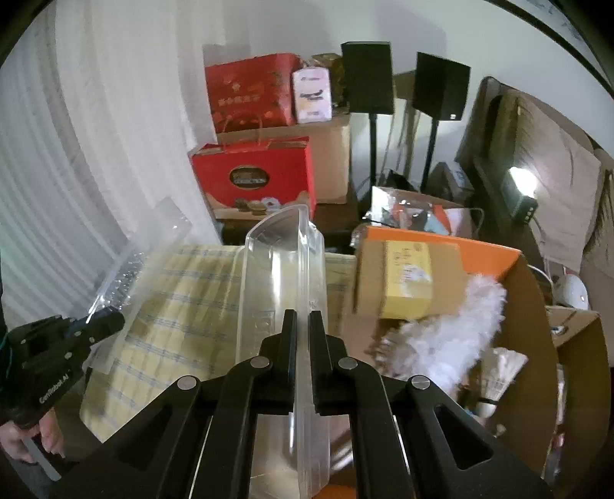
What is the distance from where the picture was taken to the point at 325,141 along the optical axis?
0.57 metres

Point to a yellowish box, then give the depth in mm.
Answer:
(409, 280), 220 mm

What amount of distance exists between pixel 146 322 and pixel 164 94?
0.45m

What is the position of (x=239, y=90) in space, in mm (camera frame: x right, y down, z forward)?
(-158, -421, 483)

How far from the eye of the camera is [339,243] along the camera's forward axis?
0.69m

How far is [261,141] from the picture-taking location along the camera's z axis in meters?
0.56

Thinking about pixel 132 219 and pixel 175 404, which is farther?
pixel 132 219

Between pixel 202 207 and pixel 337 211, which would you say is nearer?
pixel 202 207

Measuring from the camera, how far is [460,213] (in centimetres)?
61.7

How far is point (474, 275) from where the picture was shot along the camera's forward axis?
24.2cm

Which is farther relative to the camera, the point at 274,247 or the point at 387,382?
the point at 274,247

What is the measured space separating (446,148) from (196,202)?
3.190 feet

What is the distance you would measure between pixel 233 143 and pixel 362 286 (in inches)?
21.28

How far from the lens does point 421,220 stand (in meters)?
0.60

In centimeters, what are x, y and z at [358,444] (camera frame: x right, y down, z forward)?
(1.5, 4.8, 4.4)

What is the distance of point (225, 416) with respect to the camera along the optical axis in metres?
0.05

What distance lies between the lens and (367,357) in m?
0.25

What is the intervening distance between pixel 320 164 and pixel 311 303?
0.57 metres

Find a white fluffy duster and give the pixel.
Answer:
(457, 330)
